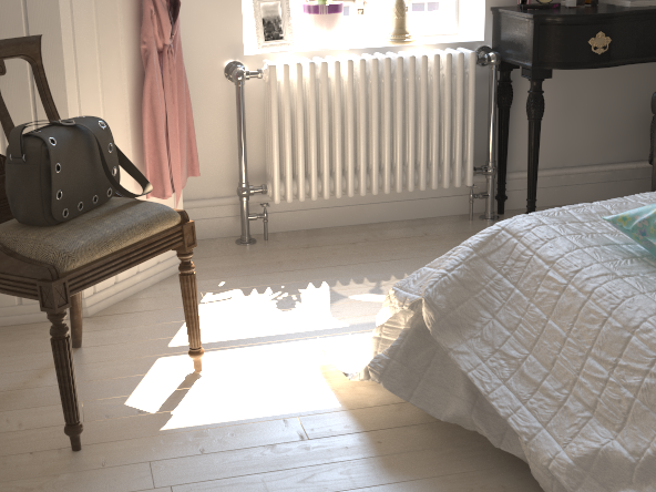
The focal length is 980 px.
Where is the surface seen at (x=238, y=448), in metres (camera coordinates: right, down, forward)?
(-0.21, 0.46, 2.28)

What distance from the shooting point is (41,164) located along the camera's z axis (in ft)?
7.32

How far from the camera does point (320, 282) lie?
3.29 metres

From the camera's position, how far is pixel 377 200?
3.88 m

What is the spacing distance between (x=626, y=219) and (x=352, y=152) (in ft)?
5.68

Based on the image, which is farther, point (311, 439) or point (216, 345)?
point (216, 345)

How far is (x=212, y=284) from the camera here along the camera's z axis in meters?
3.28

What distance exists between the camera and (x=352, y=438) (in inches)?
91.3

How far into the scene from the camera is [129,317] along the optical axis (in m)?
3.01

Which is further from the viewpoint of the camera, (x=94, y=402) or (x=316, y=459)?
(x=94, y=402)

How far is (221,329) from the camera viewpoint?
9.58 feet

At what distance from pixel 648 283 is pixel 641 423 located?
307mm

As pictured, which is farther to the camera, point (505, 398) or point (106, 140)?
point (106, 140)

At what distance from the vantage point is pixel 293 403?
2.48 metres

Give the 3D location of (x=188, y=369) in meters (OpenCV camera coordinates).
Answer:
(-0.38, 0.34, 2.67)

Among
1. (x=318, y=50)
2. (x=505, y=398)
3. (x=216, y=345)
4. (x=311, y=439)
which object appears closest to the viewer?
(x=505, y=398)

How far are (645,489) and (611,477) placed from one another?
84 millimetres

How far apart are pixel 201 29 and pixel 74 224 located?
140cm

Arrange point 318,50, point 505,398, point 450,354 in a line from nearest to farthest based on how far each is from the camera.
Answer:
point 505,398 → point 450,354 → point 318,50

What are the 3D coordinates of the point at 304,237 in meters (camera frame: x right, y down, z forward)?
(-0.09, -0.03, 3.74)

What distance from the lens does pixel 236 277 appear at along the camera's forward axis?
10.9 ft

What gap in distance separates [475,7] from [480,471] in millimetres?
2198

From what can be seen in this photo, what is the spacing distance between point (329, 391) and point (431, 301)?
1.56 feet
